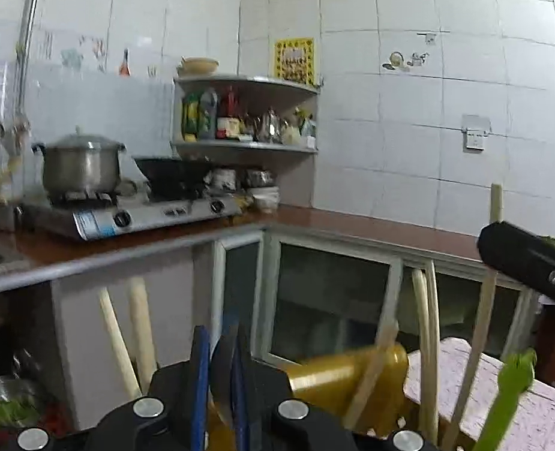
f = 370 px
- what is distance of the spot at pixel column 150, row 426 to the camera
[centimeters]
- 6.9 centimeters.
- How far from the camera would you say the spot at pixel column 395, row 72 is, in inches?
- 66.7 inches.
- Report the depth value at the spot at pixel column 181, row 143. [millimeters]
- 1739 millimeters.
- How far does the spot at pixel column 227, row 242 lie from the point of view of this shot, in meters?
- 1.266 meters.
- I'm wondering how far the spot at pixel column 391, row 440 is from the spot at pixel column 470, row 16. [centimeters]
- 201.1 centimeters.
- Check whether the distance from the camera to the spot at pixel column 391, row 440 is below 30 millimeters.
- No.
